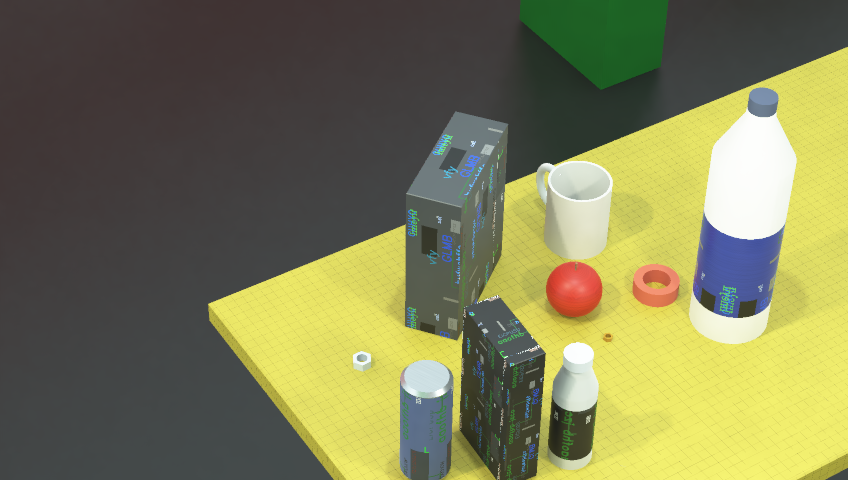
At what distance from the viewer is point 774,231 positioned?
200.6cm

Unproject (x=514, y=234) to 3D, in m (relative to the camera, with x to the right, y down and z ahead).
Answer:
(0.107, -0.007, 2.239)

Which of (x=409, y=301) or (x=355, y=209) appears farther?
(x=355, y=209)

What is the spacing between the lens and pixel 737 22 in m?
3.76

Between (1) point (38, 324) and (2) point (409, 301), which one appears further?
(1) point (38, 324)

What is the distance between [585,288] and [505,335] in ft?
0.87

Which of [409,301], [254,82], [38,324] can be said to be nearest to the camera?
[409,301]

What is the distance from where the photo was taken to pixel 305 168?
11.151 feet

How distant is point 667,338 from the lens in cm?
210.9

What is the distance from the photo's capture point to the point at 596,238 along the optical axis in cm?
219.3

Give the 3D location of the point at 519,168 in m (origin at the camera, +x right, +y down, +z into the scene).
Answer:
(0.172, -0.129, 3.406)

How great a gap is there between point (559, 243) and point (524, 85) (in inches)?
56.17

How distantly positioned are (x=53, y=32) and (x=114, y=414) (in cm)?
105.2

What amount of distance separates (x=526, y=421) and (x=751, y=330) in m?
0.34

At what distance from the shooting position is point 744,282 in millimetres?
2042

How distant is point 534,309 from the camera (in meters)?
2.14

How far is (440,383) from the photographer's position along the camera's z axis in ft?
6.12

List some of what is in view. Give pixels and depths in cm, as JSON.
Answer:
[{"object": "nut", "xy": [362, 357], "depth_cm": 207.4}, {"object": "mug", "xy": [575, 208], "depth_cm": 215.5}]
